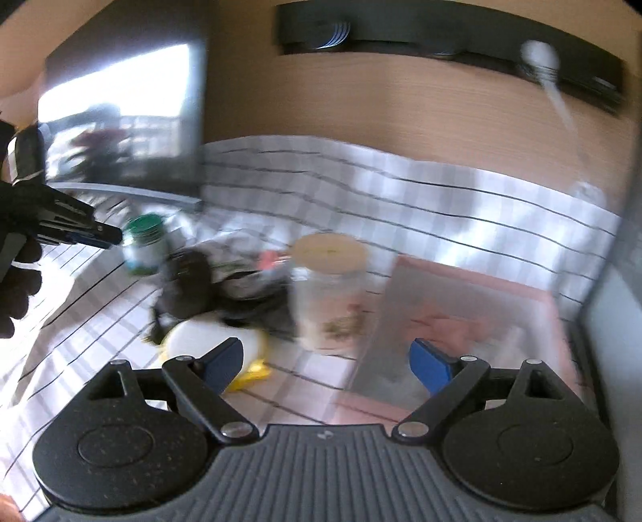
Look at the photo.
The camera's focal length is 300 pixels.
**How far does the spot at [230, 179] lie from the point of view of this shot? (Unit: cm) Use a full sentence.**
The spot at [230, 179] sits 46.3 cm from the camera.

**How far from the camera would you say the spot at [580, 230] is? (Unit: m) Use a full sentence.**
The spot at [580, 230] is at a depth of 0.263 m.

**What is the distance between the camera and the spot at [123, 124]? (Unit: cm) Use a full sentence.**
The estimated depth of the spot at [123, 124] from the camera is 36.5 cm.

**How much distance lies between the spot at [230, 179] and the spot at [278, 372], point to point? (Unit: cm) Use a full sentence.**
The Euclidean distance from the spot at [230, 179] to the spot at [278, 372] measures 33.3 cm.

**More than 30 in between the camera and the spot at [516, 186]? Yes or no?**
No

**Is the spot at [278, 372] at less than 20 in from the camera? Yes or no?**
Yes

